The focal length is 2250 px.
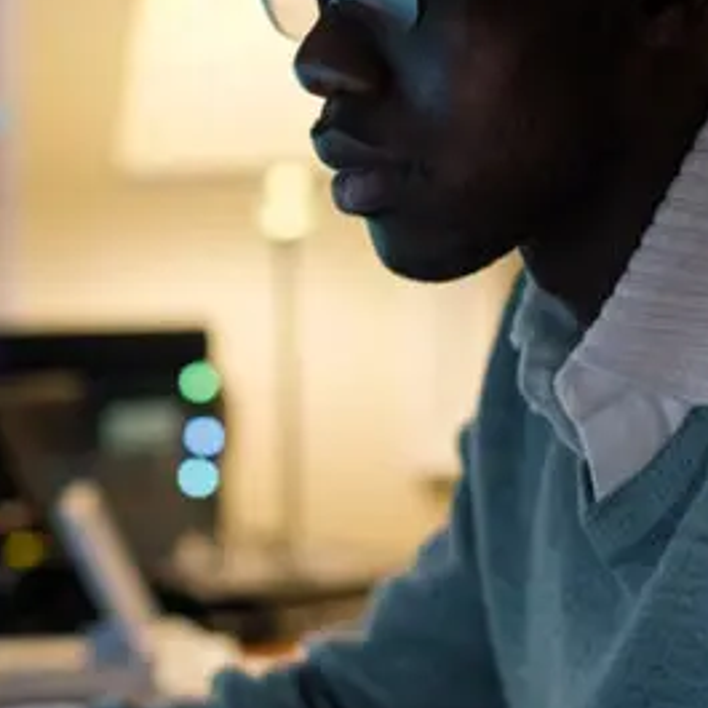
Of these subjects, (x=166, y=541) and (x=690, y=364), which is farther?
(x=166, y=541)

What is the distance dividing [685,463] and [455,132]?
0.19 meters

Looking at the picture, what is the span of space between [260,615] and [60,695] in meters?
0.46

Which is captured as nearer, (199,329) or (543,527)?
(543,527)

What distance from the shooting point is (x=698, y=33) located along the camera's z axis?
1.08 meters

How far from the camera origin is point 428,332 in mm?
2521

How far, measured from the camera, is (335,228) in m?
2.49

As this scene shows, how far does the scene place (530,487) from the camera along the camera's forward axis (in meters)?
1.28

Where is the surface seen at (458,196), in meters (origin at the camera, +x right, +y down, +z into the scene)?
(0.05, -0.07, 1.06)

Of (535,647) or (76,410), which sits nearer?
(535,647)

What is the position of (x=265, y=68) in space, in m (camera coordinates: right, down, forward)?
(-0.09, -0.28, 2.18)

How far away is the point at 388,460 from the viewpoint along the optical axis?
8.36 ft

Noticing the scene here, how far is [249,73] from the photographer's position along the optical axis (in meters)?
2.18

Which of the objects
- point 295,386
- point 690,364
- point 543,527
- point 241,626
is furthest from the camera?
point 295,386

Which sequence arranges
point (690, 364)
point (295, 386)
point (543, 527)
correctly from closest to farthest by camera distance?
point (690, 364), point (543, 527), point (295, 386)

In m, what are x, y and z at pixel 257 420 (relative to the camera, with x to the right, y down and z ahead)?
(-0.11, 0.07, 2.49)

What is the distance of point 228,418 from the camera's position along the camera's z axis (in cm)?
226

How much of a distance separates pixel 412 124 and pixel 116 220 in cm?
142

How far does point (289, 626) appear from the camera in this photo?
196 centimetres

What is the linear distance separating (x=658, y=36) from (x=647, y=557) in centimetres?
25

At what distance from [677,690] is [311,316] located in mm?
1485

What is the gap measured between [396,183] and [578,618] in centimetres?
25

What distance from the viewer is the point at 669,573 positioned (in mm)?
1030
